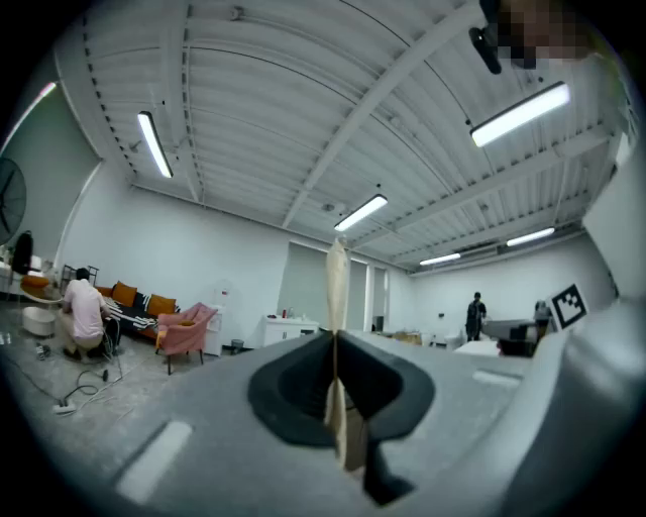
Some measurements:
> Need the closer of the surface at (434, 158) and the surface at (347, 224) to the camera.
The surface at (434, 158).
> If I'm looking through this camera, how far away is the surface at (310, 162)?
1.73 metres.
> The surface at (272, 328) and the surface at (347, 224): distance?
2.15 metres.
> how far away is the surface at (229, 144) from the camera in this shot
1.45 metres.
> The surface at (272, 328) and the surface at (314, 133): which is further from the camera?
The surface at (272, 328).
> Say the depth of the surface at (439, 277).
4.23 metres.
> What distance separates the surface at (314, 133) from the surface at (310, 162)?
0.40 metres.
> Straight-line distance, the surface at (439, 277) to the surface at (229, 144)?
5.92 metres.
